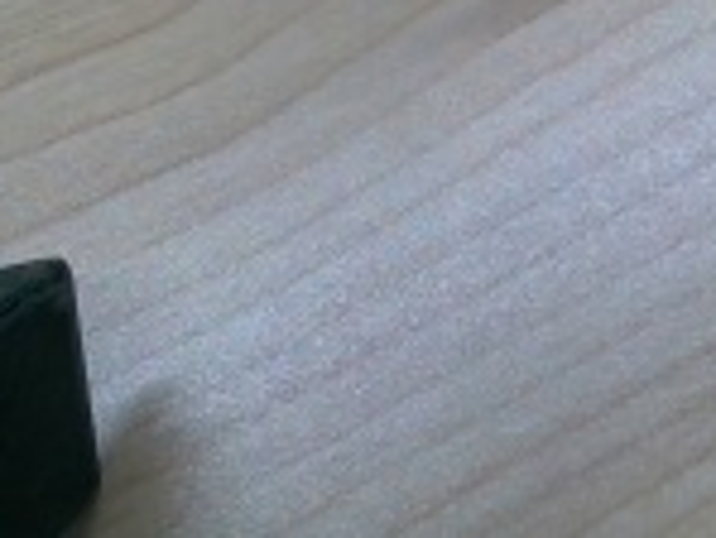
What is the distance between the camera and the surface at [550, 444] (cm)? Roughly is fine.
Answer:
10 cm
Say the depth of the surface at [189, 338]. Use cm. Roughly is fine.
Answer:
11 cm
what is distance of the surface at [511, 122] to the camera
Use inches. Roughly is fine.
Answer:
4 in
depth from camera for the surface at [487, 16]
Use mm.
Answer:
119 mm
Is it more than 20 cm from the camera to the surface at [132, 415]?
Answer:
no
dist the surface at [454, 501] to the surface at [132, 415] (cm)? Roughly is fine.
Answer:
3 cm
